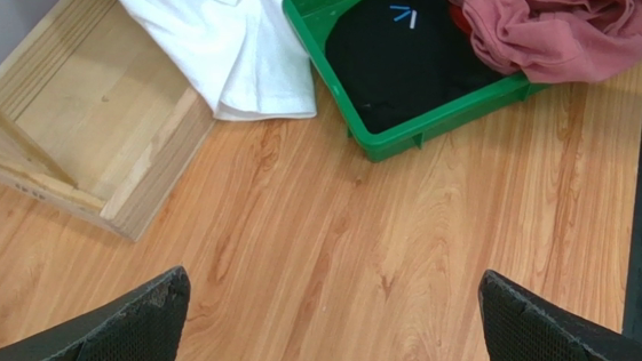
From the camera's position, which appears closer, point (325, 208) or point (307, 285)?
point (307, 285)

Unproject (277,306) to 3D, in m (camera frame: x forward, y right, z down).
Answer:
(0.447, -0.040, 0.116)

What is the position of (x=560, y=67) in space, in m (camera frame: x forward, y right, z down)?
(0.421, 0.204, -0.095)

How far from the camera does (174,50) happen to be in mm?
532

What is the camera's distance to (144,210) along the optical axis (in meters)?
0.49

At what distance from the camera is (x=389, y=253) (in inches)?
18.18

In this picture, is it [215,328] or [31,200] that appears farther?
[31,200]

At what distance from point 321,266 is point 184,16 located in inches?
12.28

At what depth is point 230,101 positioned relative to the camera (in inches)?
20.44

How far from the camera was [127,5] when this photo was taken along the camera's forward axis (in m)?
0.52

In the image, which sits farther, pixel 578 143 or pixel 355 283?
pixel 578 143

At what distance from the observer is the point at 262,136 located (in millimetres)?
546

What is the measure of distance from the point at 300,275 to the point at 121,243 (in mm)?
186

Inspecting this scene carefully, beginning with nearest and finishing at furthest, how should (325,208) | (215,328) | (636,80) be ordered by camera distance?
(215,328)
(325,208)
(636,80)

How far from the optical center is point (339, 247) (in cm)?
47.1

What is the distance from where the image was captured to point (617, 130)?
0.50 metres

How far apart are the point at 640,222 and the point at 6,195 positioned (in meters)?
0.66

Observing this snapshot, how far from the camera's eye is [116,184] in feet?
1.73

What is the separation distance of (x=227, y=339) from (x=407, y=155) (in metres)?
0.26

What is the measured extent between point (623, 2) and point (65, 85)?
59.9cm

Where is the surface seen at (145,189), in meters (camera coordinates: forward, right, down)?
(0.484, -0.169, 0.009)

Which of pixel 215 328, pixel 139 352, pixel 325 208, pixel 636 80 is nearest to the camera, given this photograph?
pixel 139 352

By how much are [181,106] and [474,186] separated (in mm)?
305
